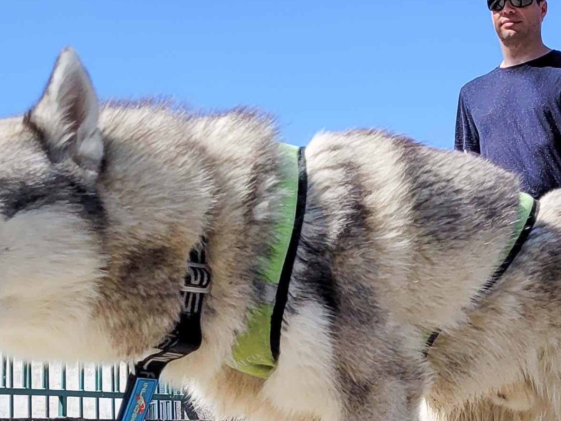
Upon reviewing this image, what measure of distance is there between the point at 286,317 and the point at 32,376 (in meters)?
6.77

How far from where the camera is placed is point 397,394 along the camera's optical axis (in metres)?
2.58

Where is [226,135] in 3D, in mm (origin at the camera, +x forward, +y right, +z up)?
(2916, -131, 185)

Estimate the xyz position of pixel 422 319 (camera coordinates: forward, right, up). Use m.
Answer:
(2.82, 0.35, -0.27)

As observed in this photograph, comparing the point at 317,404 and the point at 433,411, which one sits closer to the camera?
the point at 317,404

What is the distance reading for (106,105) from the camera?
10.0 ft

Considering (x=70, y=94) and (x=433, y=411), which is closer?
(x=70, y=94)

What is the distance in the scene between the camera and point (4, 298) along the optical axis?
2.56 metres

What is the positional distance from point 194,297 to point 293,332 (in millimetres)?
241

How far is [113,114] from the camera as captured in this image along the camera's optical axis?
291 centimetres

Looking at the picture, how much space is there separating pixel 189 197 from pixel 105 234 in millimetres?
209

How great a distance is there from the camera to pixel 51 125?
105 inches

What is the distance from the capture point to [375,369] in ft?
8.38

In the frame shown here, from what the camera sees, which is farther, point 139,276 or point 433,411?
point 433,411

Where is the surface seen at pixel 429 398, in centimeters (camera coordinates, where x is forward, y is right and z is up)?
(310, 41, -51)

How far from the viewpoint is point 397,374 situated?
8.51ft

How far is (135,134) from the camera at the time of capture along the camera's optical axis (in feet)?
9.22

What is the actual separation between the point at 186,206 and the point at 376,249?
0.45 metres

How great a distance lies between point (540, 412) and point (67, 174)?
5.17ft

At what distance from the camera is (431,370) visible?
2.92 m

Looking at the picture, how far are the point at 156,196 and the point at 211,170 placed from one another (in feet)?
0.54
